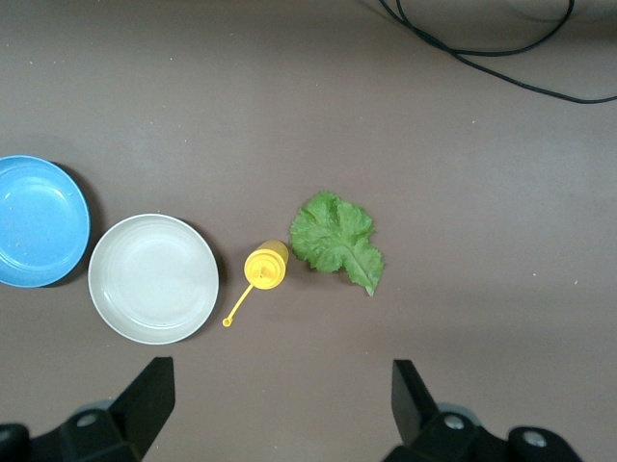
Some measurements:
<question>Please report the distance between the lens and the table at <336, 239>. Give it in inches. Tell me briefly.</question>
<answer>That's 21.9in.</answer>
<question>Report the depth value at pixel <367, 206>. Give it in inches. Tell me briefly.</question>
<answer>About 22.3in from the camera.</answer>
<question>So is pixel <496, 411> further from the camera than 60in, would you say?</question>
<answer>No</answer>
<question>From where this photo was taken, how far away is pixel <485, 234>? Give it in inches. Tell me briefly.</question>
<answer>Its depth is about 22.2in.</answer>
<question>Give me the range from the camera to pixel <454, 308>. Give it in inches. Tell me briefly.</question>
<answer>The camera is 22.6in from pixel <454, 308>.</answer>
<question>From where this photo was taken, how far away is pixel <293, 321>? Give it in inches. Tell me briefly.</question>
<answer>The camera is 22.9in from pixel <293, 321>.</answer>
